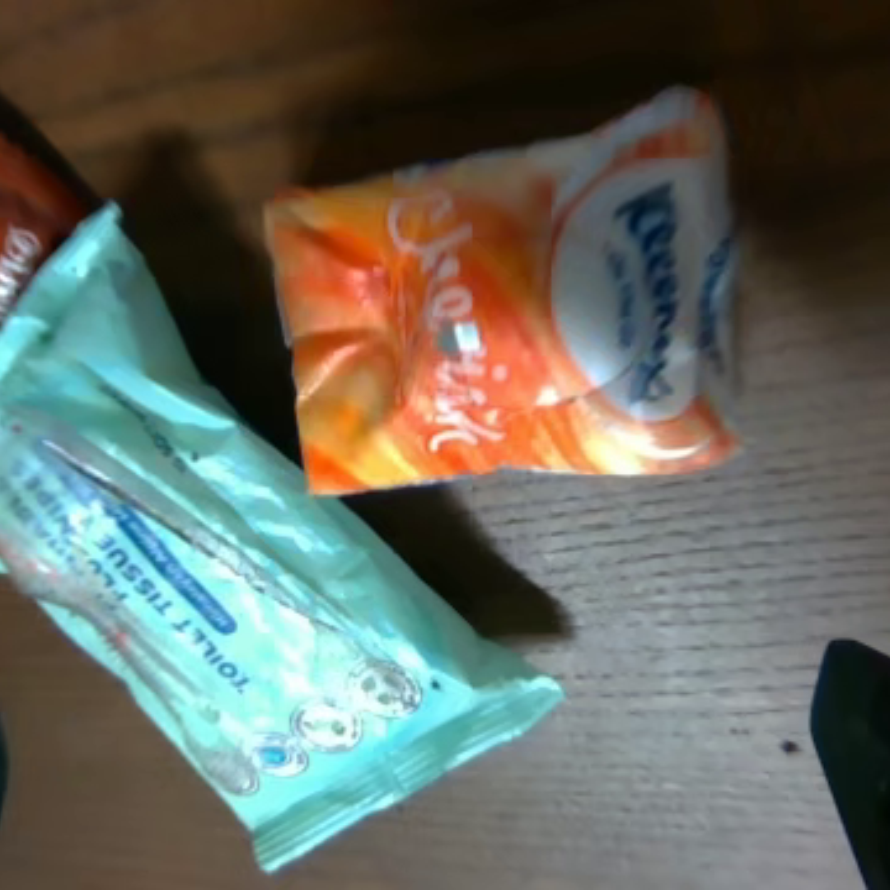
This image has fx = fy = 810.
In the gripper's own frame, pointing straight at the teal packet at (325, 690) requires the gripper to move down.
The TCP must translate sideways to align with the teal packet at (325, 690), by 0.012 m left.
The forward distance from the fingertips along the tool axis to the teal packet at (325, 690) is 0.047 m.
